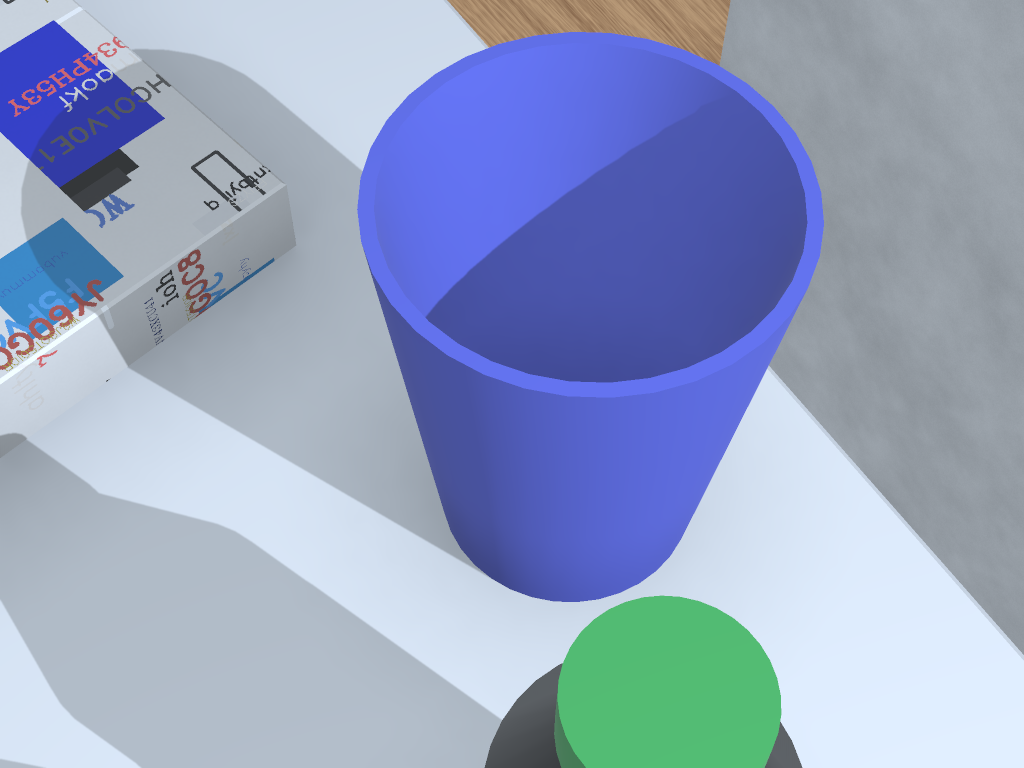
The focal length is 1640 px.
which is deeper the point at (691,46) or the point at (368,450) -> Comparing the point at (368,450) and the point at (691,46), the more distant object is the point at (691,46).
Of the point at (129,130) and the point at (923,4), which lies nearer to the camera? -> Of the point at (923,4) and the point at (129,130), the one nearer the lens is the point at (129,130).
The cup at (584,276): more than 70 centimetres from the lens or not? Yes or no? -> no
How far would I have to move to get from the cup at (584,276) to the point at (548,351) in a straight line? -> The vector from the cup at (584,276) to the point at (548,351) has a length of 2.7 centimetres.
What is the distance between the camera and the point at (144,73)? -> The z-distance from the camera to the point at (144,73) is 42.2 centimetres.
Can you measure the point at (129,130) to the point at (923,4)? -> A straight line from the point at (129,130) to the point at (923,4) would be 53.0 centimetres long.
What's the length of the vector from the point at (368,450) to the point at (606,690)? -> The straight-line distance between the point at (368,450) and the point at (606,690) is 18.1 centimetres.
